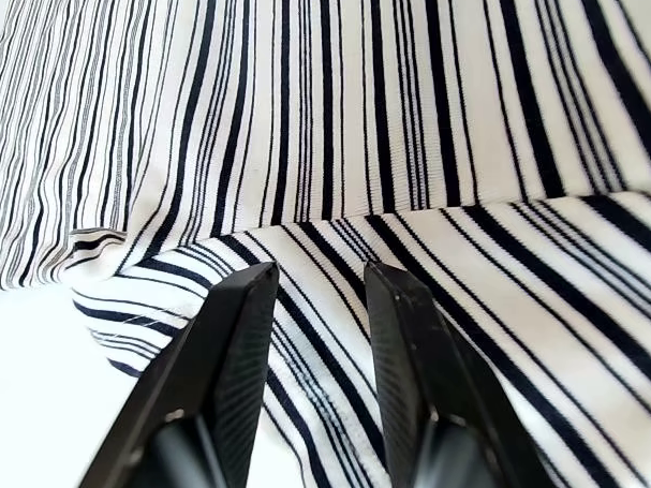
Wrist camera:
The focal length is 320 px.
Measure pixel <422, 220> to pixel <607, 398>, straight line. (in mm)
66mm
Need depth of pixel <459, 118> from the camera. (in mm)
105mm
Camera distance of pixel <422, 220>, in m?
0.105m
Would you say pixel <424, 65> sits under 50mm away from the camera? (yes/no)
No
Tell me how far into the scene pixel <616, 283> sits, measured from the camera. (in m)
0.082m
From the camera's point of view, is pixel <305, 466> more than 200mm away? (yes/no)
No
